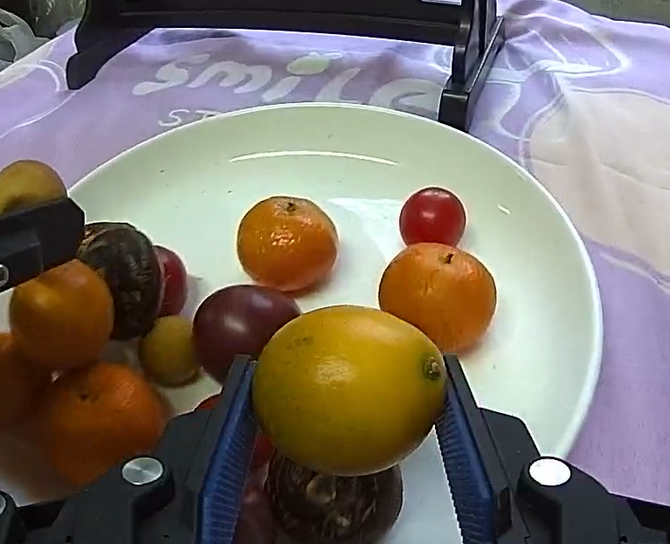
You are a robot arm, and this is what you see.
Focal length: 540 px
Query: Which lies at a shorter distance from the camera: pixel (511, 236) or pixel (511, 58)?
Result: Pixel (511, 236).
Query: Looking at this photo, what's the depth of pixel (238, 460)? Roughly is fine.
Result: 4 in.
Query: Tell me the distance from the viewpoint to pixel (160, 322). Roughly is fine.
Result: 8 in.
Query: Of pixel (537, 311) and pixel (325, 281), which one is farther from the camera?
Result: Pixel (325, 281).
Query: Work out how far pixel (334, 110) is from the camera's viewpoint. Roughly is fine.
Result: 11 in.
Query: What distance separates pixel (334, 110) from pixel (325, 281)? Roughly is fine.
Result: 4 in.
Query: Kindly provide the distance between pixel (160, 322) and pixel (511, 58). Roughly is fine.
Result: 12 in.
